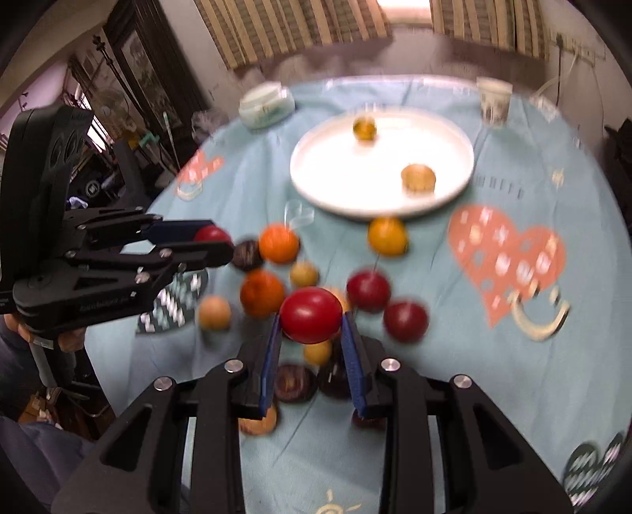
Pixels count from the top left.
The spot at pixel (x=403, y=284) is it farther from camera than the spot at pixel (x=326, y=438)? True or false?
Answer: true
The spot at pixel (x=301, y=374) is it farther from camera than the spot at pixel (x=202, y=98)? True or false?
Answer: false
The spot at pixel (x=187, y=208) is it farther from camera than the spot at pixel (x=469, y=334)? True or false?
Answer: true
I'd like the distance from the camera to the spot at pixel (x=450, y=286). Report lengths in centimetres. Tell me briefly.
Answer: The spot at pixel (x=450, y=286) sits about 20.2 cm away.
